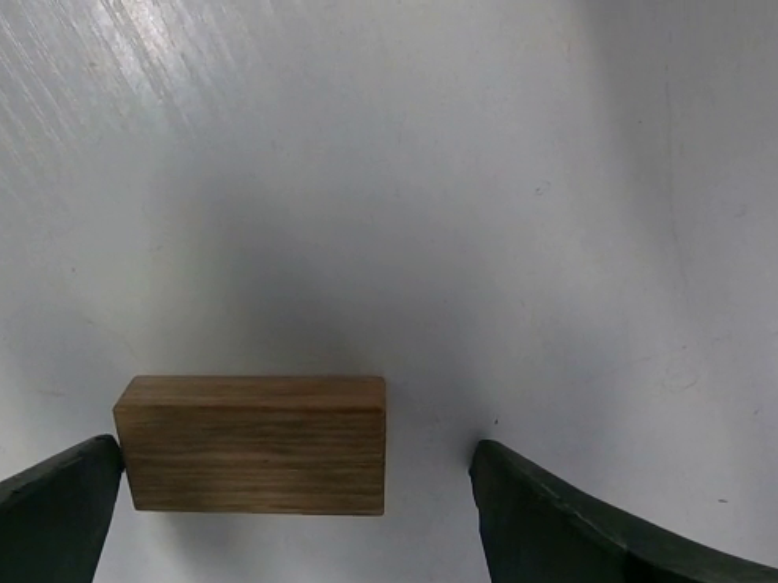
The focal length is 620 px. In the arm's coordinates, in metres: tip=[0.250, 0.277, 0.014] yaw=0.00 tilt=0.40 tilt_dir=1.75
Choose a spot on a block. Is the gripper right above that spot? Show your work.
Block: at (210, 441)
Spot straight below the gripper: (293, 451)
Error right in the picture ≈ -0.016 m
Error up in the picture ≈ 0.010 m
Picture right, in the arm's axes = (cos(yaw), sin(yaw)) = (cos(0.00), sin(0.00)) = (1.000, 0.000)
Picture up, in the arm's axes = (-sin(yaw), cos(yaw)) = (0.000, 1.000)
Move = error right * picture right + error up * picture up = -0.016 * (1.000, 0.000) + 0.010 * (0.000, 1.000) = (-0.016, 0.010) m
Target = tip + move = (0.250, 0.277) + (-0.016, 0.010) = (0.234, 0.287) m
Length of the move = sqrt((-0.016)^2 + 0.010^2) = 0.019 m
Lined up (within 0.02 m)? 0.019 < 0.02, so yes
